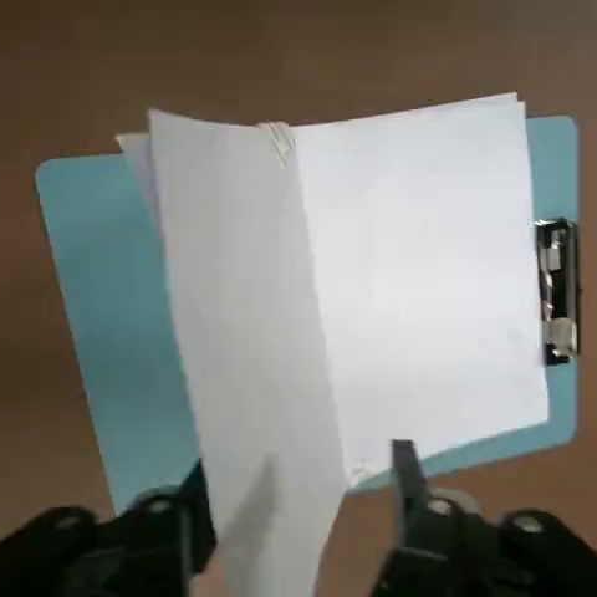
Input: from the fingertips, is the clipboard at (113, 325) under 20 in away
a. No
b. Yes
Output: b
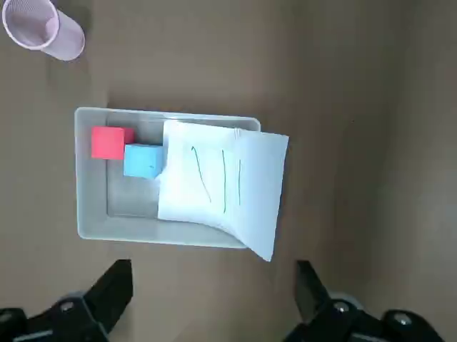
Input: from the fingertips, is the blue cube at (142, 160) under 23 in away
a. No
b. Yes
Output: b
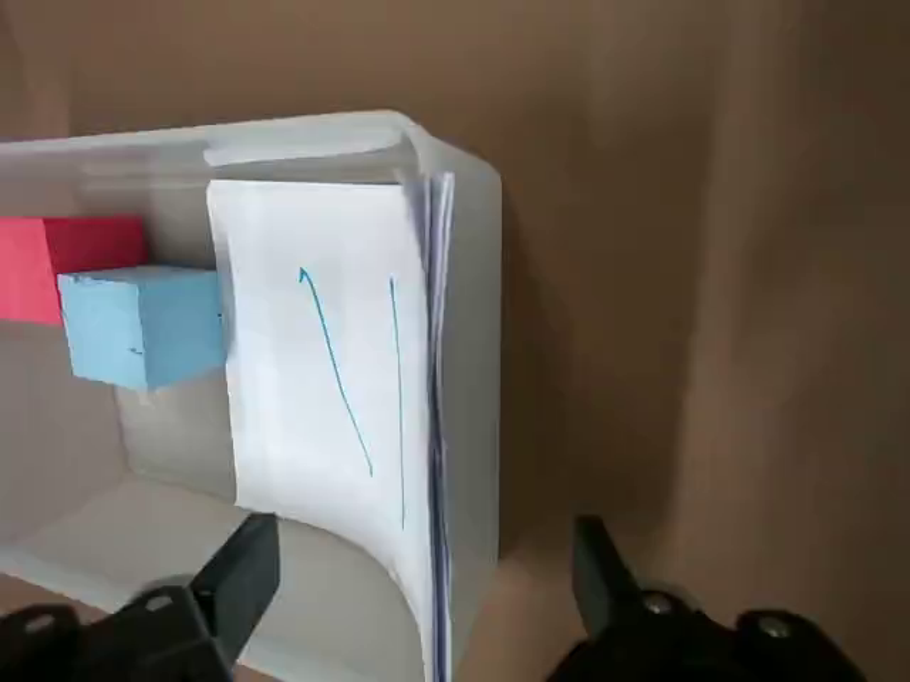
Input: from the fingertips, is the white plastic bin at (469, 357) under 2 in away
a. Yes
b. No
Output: b
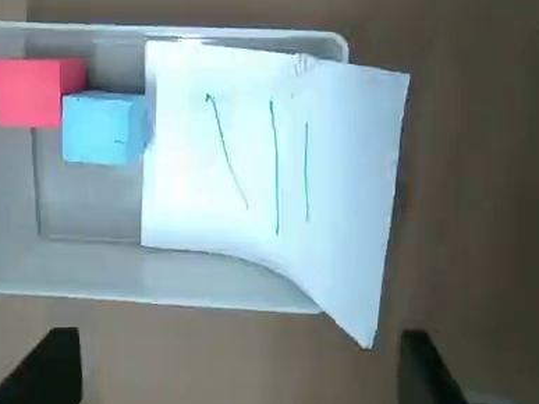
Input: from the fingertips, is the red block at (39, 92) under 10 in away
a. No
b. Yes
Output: a
